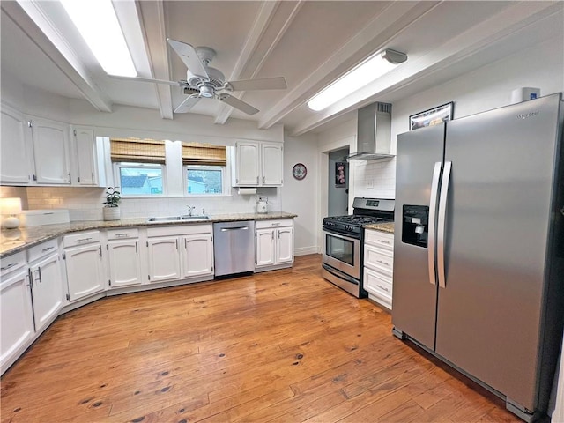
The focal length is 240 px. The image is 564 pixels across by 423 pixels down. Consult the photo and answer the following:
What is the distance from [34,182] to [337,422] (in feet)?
12.2

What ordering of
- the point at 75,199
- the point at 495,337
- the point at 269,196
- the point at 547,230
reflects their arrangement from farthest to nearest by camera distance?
the point at 269,196 > the point at 75,199 > the point at 495,337 > the point at 547,230

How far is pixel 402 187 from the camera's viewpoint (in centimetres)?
211

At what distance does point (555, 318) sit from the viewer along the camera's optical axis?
54.5 inches

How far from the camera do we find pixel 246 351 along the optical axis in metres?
2.06

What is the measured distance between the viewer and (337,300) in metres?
2.96

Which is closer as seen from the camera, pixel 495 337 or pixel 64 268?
pixel 495 337

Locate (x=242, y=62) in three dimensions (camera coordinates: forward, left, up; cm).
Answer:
(217, 35, 134)

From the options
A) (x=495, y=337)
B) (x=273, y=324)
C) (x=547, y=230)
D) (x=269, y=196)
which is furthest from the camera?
(x=269, y=196)

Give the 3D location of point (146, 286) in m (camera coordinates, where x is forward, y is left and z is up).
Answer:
(3.30, 1.85, -1.03)

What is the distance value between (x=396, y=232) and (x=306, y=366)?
4.46 feet

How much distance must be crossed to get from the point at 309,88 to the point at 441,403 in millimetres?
2832

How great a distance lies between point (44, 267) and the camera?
226 cm

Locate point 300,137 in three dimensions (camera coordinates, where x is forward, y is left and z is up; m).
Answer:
(4.89, -0.38, 1.51)

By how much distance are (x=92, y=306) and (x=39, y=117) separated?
227 centimetres

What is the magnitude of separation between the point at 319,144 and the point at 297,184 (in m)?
0.95

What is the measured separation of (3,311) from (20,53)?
2.06 meters

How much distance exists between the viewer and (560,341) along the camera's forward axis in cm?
142

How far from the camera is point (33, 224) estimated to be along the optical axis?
279cm

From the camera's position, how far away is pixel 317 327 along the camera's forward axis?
2406 mm

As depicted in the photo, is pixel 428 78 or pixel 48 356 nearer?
pixel 48 356

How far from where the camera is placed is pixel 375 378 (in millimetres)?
1757

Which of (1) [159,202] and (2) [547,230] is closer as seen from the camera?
(2) [547,230]
